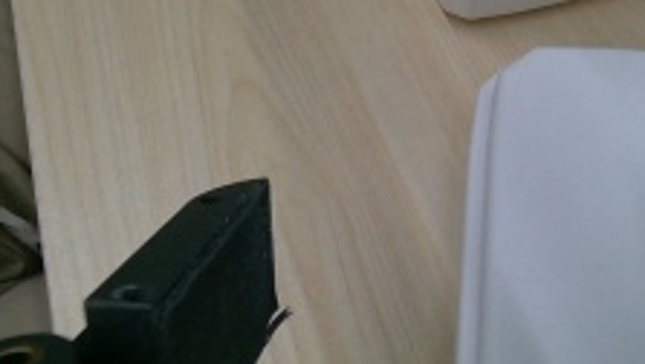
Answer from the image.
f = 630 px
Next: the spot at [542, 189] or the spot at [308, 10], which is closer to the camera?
The spot at [542, 189].
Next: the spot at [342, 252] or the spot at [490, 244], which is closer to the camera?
The spot at [490, 244].
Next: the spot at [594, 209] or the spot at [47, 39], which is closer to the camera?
The spot at [594, 209].
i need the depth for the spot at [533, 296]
145 millimeters.
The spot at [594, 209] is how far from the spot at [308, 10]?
132 millimeters.
